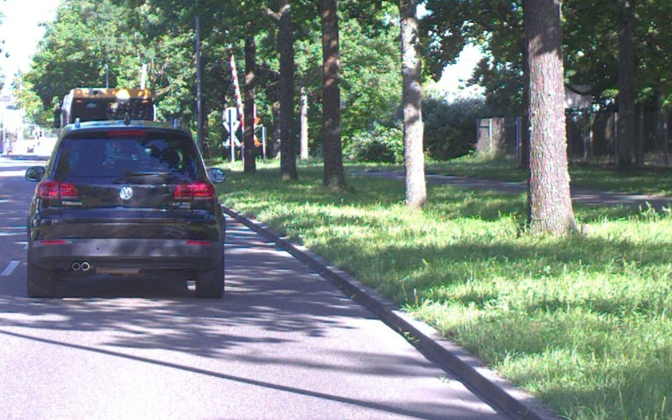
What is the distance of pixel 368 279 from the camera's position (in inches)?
923

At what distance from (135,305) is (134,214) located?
37.1 inches

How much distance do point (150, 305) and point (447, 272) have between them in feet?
9.39

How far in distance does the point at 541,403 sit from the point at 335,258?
14354 millimetres

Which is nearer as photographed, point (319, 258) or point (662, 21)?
point (319, 258)

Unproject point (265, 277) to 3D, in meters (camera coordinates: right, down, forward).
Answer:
(-0.76, 0.73, 24.94)

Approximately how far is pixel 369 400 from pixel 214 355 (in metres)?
2.80

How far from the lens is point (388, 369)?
49.9ft

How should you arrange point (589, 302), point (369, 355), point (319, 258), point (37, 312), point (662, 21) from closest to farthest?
point (369, 355) → point (589, 302) → point (37, 312) → point (319, 258) → point (662, 21)

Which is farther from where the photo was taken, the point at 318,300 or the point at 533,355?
the point at 318,300

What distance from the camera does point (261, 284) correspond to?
23.8m

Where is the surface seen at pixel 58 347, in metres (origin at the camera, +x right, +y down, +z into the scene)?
(-2.00, 0.98, 16.52)

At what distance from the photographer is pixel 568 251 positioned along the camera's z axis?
2447 cm

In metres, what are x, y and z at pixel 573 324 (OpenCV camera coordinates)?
(1.63, 0.78, 15.91)

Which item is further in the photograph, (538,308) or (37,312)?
(37,312)

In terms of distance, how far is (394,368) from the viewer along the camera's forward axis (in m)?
15.4

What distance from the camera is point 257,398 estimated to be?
13.3 metres

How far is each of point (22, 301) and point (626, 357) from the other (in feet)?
27.2

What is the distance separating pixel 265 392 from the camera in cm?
1380

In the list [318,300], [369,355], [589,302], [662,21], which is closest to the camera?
[369,355]

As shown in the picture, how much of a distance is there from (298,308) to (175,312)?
44.9 inches

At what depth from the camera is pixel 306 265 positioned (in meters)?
26.9

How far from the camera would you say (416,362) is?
15.8 metres
